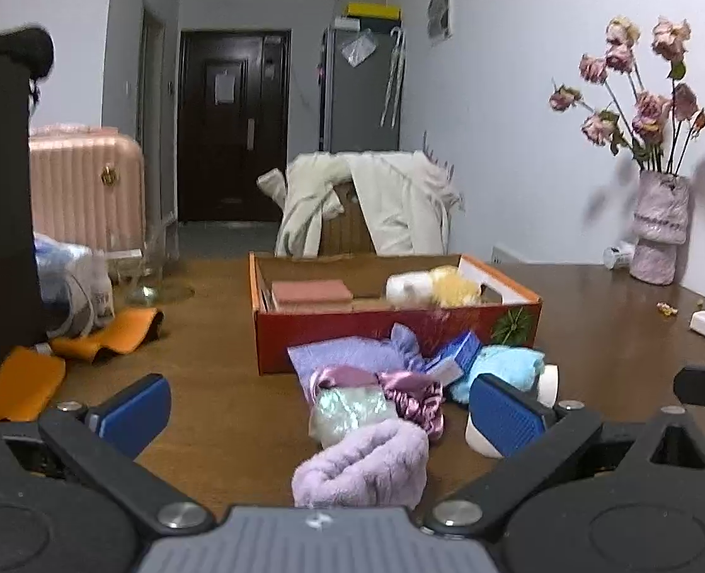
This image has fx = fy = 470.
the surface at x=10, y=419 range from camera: 0.319 m.
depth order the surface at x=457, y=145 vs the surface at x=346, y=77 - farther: The surface at x=346, y=77.
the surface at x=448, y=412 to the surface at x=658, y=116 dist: 0.728 m.
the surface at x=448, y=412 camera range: 0.421 m.
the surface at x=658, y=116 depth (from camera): 0.720 m.
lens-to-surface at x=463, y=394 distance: 0.419 m.
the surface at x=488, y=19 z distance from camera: 1.743 m.
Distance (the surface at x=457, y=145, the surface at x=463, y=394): 2.009 m.
